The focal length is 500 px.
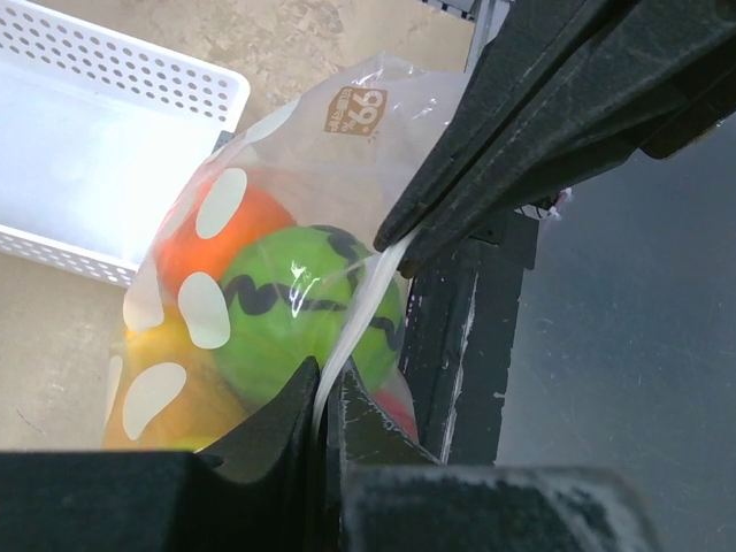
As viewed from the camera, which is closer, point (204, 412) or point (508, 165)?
point (508, 165)

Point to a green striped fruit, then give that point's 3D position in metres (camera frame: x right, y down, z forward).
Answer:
(304,305), at (-0.020, 0.009, 0.153)

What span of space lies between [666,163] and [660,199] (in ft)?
0.204

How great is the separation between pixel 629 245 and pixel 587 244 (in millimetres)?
59

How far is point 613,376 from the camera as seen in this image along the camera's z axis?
51.4 centimetres

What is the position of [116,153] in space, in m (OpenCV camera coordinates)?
(-0.247, -0.120, 0.476)

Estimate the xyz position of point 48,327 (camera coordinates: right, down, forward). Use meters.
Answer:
(-0.268, 0.043, 0.404)

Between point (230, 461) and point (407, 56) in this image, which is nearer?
point (230, 461)

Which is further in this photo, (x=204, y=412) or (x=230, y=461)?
(x=204, y=412)

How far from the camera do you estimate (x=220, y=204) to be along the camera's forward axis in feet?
0.586

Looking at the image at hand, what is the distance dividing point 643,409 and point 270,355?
0.485 meters

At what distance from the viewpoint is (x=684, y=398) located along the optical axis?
52.5cm

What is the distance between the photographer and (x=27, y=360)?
0.390 m

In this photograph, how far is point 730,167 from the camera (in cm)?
68.3

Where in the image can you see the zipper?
(367, 297)

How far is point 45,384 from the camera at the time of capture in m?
0.388

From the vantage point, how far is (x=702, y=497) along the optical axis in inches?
19.20

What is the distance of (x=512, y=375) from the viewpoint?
1.594 feet

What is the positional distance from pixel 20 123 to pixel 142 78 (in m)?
0.124
